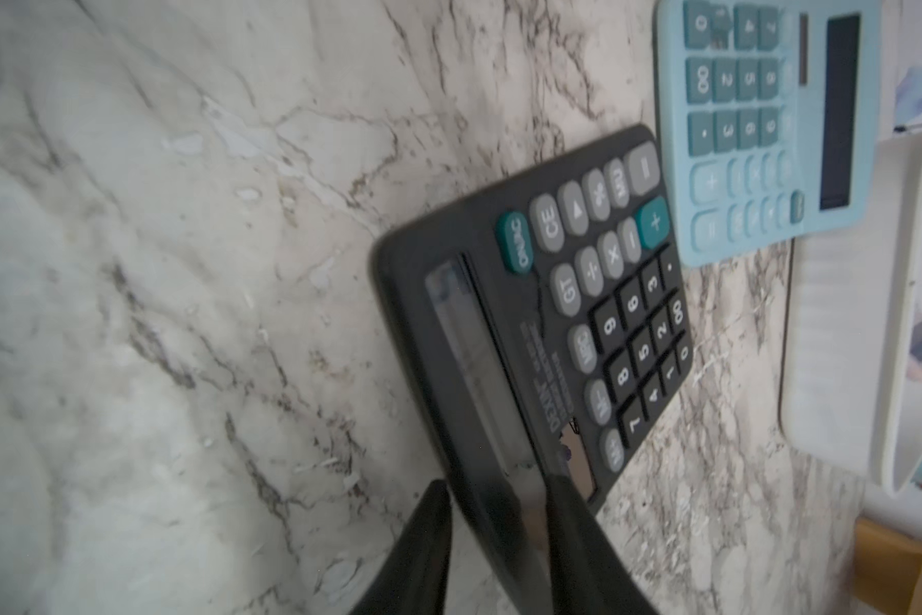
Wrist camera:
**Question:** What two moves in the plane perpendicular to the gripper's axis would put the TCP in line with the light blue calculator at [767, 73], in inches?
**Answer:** 5.3 in right, 4.2 in up

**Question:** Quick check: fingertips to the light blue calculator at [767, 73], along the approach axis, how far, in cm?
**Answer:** 13.7 cm

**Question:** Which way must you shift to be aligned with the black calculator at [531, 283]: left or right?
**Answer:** Right

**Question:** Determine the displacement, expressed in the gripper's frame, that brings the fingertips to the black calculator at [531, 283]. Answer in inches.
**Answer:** 0.4 in right, 1.9 in up, 1.3 in forward

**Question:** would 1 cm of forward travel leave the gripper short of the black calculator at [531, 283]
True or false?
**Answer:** True

